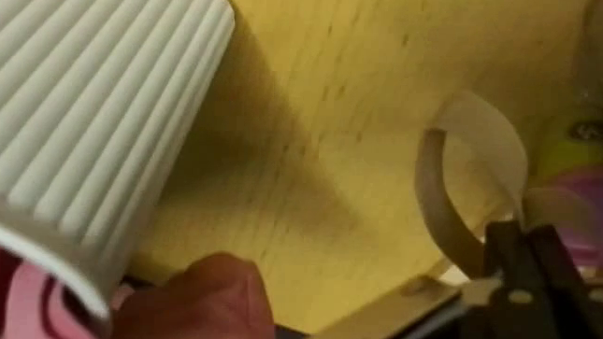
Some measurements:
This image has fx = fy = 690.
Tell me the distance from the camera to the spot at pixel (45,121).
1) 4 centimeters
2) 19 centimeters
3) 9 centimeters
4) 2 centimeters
2
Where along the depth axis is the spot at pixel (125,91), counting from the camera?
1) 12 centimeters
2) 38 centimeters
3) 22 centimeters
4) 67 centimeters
3
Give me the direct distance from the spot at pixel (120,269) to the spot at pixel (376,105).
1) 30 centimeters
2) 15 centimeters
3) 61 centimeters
2
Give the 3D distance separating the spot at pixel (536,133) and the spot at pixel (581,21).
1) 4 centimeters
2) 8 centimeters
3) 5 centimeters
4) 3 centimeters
3
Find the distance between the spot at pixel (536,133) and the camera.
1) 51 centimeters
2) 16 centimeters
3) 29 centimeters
3
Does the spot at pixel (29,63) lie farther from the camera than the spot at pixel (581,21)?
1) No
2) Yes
1
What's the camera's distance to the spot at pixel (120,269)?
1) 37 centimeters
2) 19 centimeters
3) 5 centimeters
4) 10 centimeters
2
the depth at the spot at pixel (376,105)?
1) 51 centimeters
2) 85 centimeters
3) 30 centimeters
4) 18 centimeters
3
